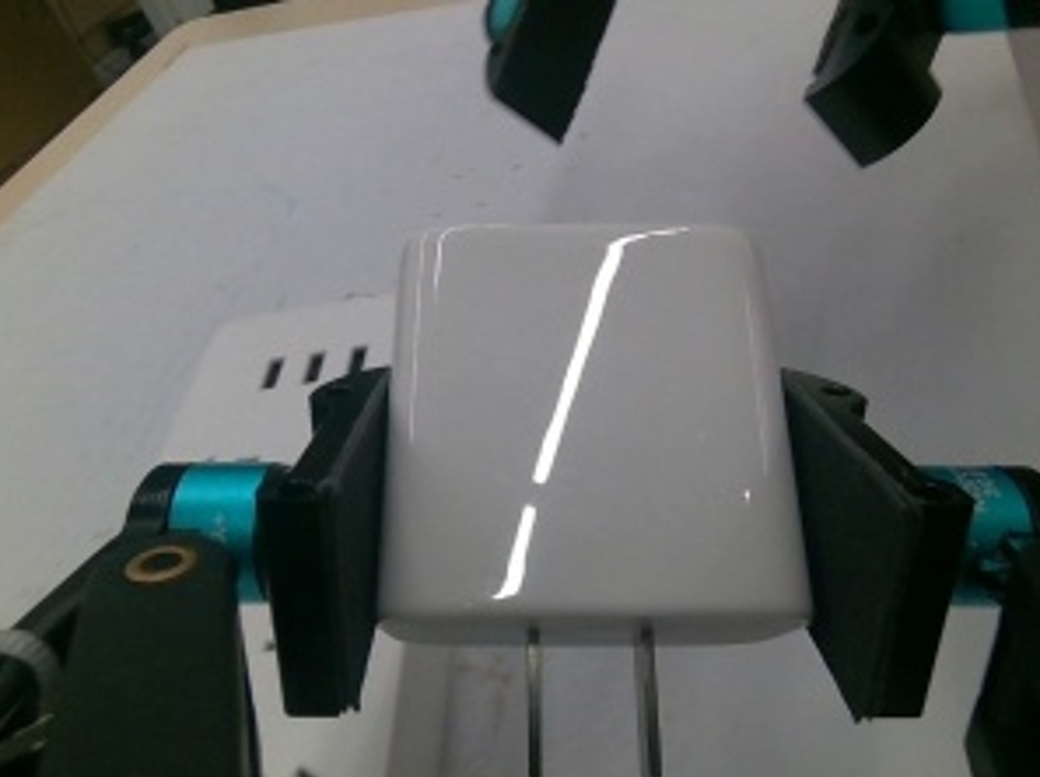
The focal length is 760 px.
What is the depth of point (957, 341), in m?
0.216
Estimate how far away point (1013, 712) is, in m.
0.069
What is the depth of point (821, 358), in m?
0.224
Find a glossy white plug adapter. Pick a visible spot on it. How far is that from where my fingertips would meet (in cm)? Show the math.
Where the fingertips would meet: pixel (576, 470), depth ≈ 11.4 cm
Glossy white plug adapter: pixel (590, 526), depth ≈ 8.5 cm
Forward = object depth − fingertip depth = 8.5 − 11.4 = -2.9 cm
Right of the fingertips ≈ -0.1 cm
Down from the fingertips ≈ 0.4 cm
Distance = √(forward² + right² + down²) = √((-2.9)² + (-0.1)² + 0.4²) = 2.9 cm
